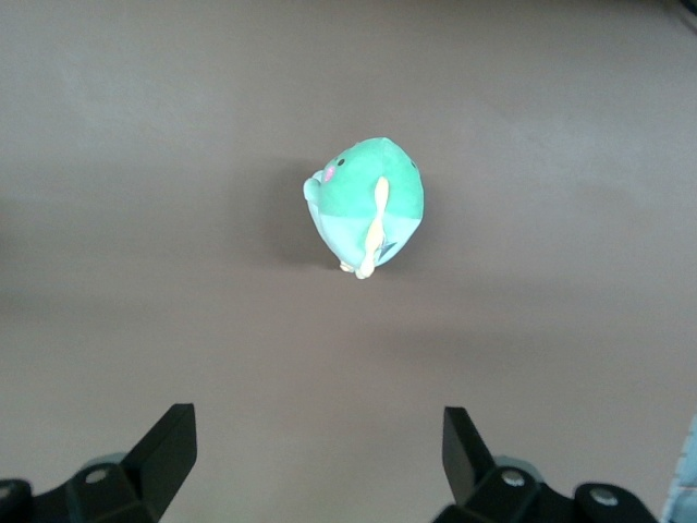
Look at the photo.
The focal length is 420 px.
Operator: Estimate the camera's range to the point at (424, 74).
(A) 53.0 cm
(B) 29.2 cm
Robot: (A)
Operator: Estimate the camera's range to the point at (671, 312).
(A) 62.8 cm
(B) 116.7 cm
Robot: (A)
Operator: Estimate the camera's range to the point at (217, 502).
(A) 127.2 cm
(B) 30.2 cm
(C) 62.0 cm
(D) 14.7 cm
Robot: (C)
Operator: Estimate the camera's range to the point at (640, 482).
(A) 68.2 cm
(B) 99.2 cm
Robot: (A)
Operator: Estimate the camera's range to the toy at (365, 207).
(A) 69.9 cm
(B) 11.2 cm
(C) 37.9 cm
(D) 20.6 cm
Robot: (C)
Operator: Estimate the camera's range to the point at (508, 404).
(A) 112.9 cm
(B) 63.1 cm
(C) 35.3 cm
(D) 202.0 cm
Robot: (B)
